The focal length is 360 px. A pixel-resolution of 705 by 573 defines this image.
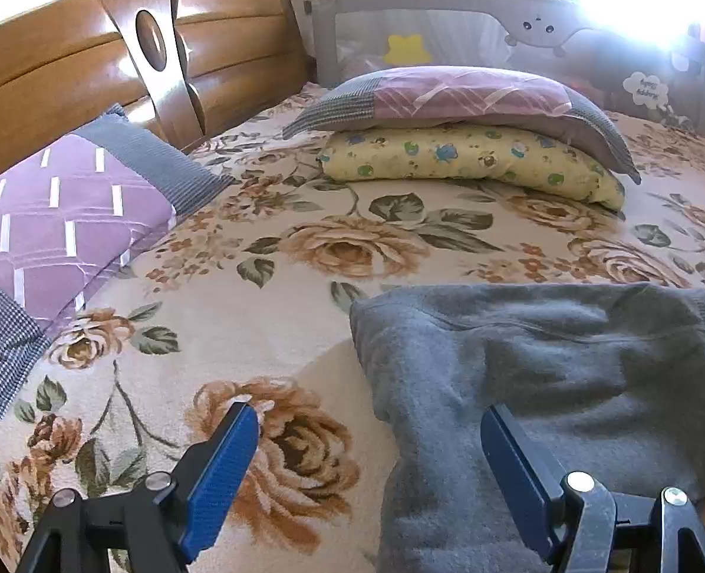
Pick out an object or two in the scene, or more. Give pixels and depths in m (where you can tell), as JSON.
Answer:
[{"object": "yellow pillow", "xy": [467, 163], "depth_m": 0.503}, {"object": "wooden headboard", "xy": [49, 84]}]

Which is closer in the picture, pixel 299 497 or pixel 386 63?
pixel 299 497

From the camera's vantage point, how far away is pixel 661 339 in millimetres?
202

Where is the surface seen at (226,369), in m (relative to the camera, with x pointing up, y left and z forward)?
(-0.074, 0.115, 0.309)

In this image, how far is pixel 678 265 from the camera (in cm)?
34.7

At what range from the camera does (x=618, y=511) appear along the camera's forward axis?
0.167ft

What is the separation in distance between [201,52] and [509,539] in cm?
120.2

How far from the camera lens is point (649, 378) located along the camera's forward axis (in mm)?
191

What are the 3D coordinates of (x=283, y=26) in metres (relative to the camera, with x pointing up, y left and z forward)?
(1.090, 0.296, 1.215)

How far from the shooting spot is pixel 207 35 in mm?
854

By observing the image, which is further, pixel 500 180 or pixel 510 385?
pixel 500 180

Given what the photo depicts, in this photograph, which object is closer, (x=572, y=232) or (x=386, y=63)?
(x=572, y=232)

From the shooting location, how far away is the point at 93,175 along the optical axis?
1.552 ft

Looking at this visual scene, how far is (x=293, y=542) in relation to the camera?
0.596 feet

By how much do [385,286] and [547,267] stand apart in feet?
0.628

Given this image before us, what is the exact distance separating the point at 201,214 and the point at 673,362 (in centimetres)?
66.4

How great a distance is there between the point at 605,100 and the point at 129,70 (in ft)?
5.646

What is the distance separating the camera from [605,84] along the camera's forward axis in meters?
1.098
